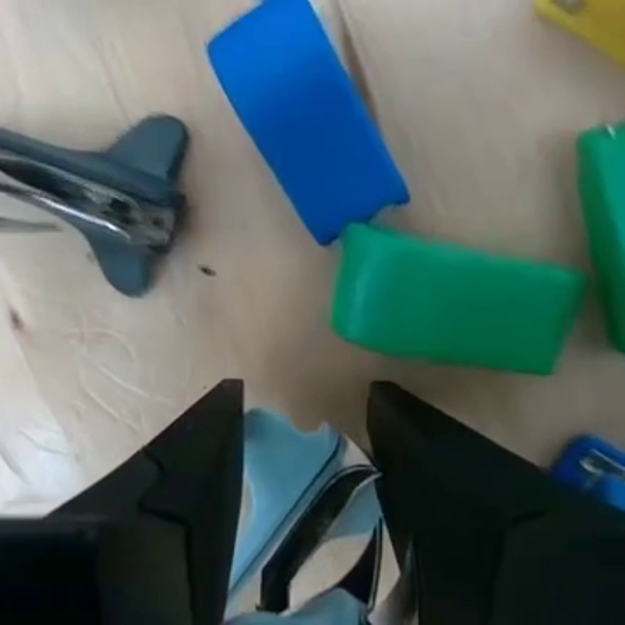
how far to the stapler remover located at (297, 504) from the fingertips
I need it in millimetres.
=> 18 mm
